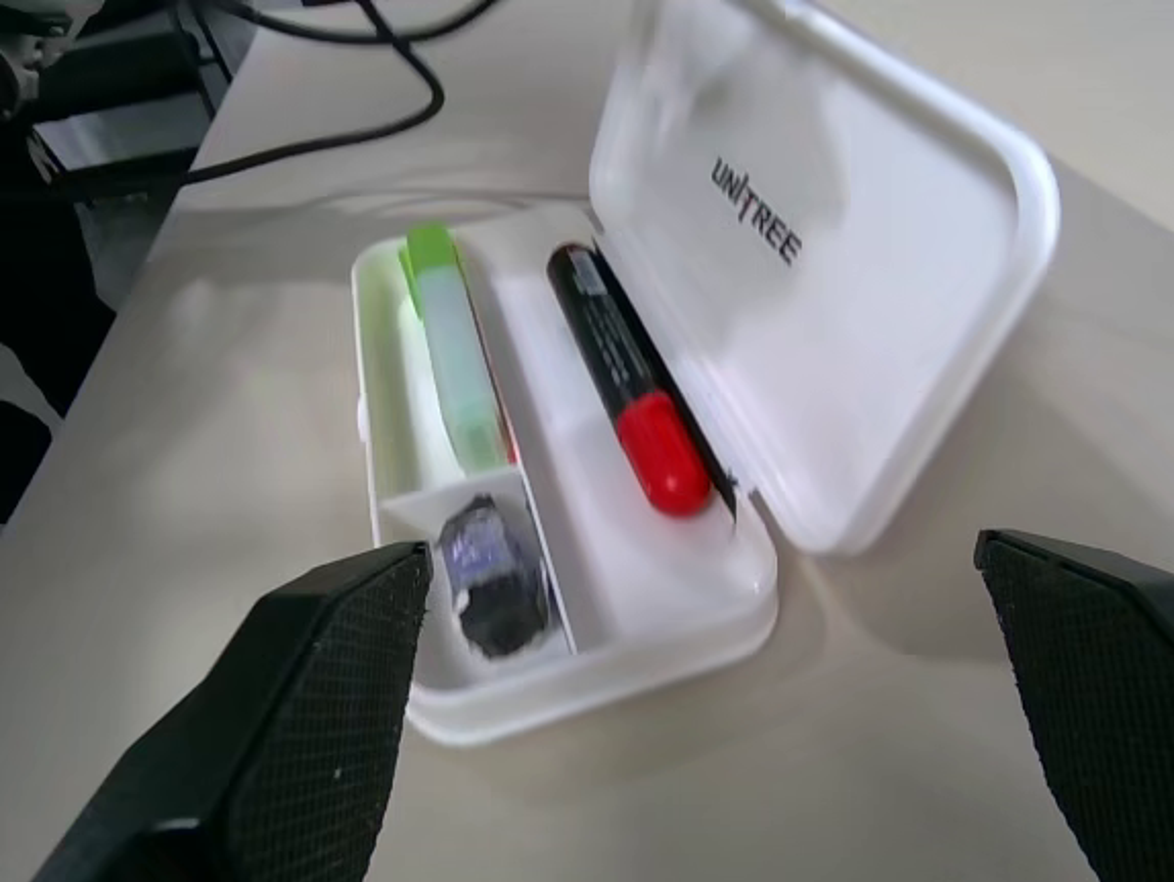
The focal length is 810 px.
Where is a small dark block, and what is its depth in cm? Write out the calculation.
Pixel: (491, 574)
Opposite edges: (451, 589), (540, 563)
Size in the image = √((540 − 451)² + (589 − 563)²) = 93 px
Actual size ≈ 2.3 cm
Depth = focal length × actual size ÷ size in the image = 810 × 2.3 ÷ 93 = 20.0 cm
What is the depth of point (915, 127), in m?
0.15
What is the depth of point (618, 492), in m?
0.23
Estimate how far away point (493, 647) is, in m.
0.19
